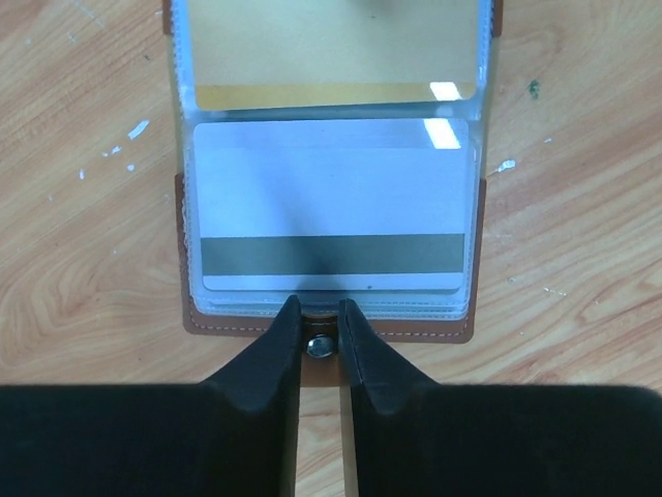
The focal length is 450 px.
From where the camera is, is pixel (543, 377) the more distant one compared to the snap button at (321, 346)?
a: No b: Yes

b: Yes

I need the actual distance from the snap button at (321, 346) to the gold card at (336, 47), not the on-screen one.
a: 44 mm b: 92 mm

b: 92 mm

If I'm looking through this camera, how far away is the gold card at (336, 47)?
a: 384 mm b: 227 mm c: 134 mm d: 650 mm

c: 134 mm

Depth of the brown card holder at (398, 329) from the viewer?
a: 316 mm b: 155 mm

b: 155 mm

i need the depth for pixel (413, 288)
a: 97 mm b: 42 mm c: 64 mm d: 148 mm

d: 148 mm

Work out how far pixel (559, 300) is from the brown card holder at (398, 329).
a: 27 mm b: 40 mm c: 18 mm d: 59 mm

d: 59 mm

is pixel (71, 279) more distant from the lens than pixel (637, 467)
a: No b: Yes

b: Yes

